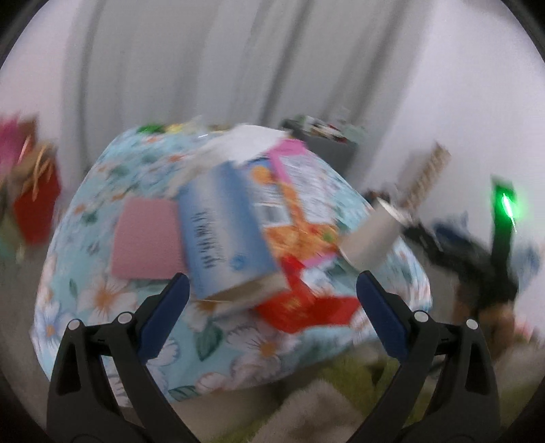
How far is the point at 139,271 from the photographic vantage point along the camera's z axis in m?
0.16

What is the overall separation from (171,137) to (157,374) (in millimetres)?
455

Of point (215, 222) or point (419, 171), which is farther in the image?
point (419, 171)

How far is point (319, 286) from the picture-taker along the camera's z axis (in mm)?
224

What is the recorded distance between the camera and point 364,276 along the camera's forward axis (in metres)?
0.10

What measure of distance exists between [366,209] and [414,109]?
5.059 ft

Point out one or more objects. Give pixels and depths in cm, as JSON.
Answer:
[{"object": "blue box", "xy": [224, 234], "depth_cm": 17.8}]

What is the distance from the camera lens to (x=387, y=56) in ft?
3.74

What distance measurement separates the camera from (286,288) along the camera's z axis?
0.16m

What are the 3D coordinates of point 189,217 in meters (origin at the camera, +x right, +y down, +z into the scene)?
(-0.081, -0.001, 0.193)

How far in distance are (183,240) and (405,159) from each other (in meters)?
2.08

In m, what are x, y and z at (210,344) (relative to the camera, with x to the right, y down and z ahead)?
(-0.051, 0.103, 0.143)

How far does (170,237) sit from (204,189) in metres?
0.06

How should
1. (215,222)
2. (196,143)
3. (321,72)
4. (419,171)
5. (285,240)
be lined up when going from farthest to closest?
(419,171) > (321,72) > (196,143) > (285,240) > (215,222)

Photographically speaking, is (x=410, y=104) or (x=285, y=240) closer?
(x=285, y=240)

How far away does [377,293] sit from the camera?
8.3 cm

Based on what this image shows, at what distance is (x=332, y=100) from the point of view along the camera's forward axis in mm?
1426

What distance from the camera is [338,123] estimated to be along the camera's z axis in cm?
144.0
